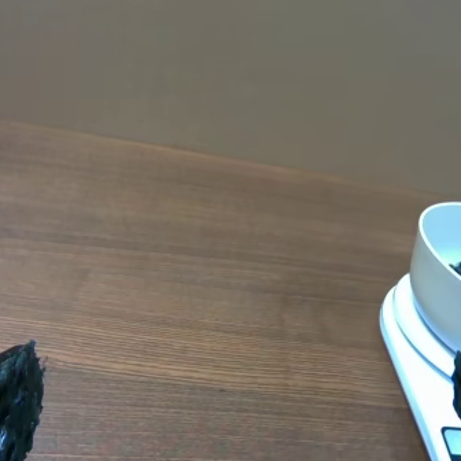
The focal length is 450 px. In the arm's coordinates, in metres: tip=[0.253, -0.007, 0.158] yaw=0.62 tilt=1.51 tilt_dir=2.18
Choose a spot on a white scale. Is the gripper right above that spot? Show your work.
White scale: at (420, 356)
Where the gripper would land: below the picture
Offset right in the picture ≈ 0.150 m
Offset up in the picture ≈ 0.164 m
Picture right, in the arm's axes = (cos(yaw), sin(yaw)) = (cos(0.62), sin(0.62)) = (0.814, 0.581)
Picture up, in the arm's axes = (-sin(yaw), cos(yaw)) = (-0.581, 0.814)
Move = offset right * picture right + offset up * picture up = 0.150 * (0.814, 0.581) + 0.164 * (-0.581, 0.814) = (0.027, 0.221) m
Target = tip + move = (0.253, -0.007) + (0.027, 0.221) = (0.280, 0.214) m
Length of the move = sqrt(0.027^2 + 0.221^2) = 0.223 m
Lined up (within 0.02 m)? 0.223 >= 0.02, so no
